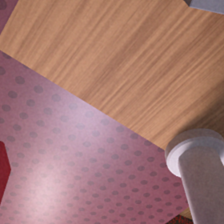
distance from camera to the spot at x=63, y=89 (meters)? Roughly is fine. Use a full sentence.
The distance between the lens and the spot at x=63, y=89 is 0.35 meters.
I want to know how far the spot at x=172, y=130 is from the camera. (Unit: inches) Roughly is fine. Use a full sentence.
The z-distance from the camera to the spot at x=172, y=130 is 16 inches.
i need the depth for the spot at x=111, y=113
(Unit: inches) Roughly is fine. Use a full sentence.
The camera sees the spot at x=111, y=113 at a depth of 15 inches.
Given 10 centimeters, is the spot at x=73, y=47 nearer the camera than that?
No.
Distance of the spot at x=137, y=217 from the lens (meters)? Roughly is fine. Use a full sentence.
From where the picture was taken, the spot at x=137, y=217 is about 0.53 meters away.
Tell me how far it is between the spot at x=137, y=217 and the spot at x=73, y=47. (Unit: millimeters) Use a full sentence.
Between the spot at x=137, y=217 and the spot at x=73, y=47, the distance is 366 millimeters.
